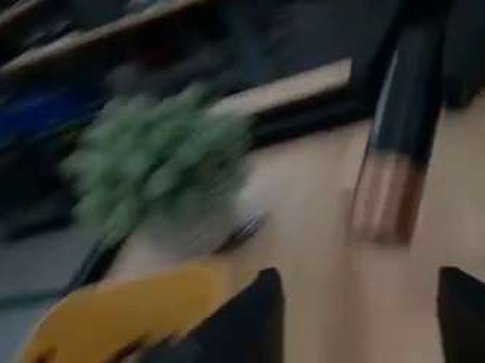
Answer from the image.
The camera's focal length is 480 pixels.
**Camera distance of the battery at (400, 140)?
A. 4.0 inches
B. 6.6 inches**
A. 4.0 inches

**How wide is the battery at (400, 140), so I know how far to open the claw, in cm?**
1.3 centimetres

